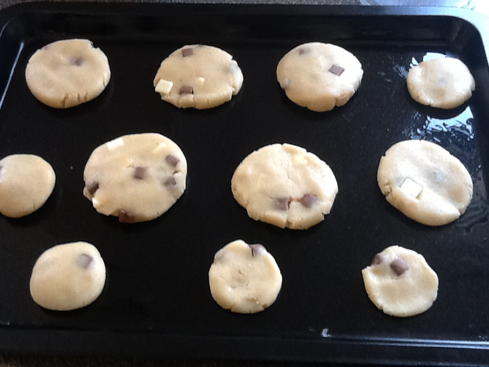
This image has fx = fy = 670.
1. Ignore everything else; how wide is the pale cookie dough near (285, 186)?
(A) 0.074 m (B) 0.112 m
A
